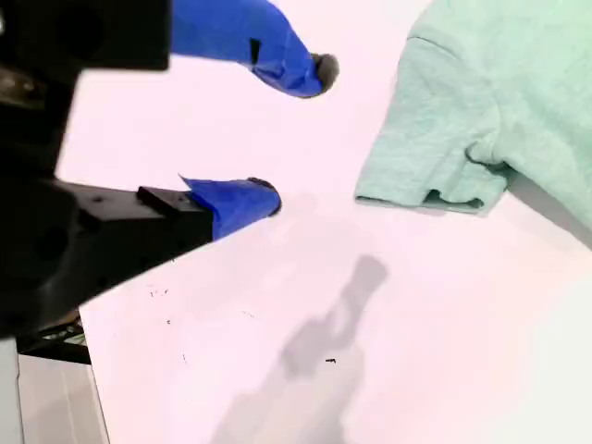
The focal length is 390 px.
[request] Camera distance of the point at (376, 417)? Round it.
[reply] 15 centimeters.
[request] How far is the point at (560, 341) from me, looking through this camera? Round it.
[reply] 13 centimeters.
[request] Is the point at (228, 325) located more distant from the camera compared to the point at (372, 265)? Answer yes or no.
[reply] Yes.
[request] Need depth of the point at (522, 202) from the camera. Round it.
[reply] 15 centimeters.
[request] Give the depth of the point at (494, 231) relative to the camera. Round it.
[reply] 15 centimeters.
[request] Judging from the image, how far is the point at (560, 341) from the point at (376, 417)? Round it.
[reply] 7 centimeters.
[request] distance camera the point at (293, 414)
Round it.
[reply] 17 centimeters.
